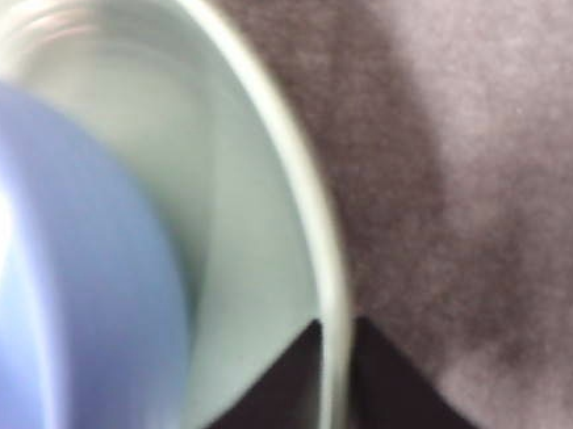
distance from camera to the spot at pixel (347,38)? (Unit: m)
Around 0.138 m.
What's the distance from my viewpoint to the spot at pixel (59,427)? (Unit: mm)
Approximately 94 mm.
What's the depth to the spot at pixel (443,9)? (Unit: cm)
Maybe 12.5 cm.
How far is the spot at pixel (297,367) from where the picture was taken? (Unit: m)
Depth: 0.099 m.
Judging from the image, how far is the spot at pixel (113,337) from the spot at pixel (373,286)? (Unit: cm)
Approximately 5.7 cm.
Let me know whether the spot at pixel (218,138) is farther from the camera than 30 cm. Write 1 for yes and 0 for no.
0
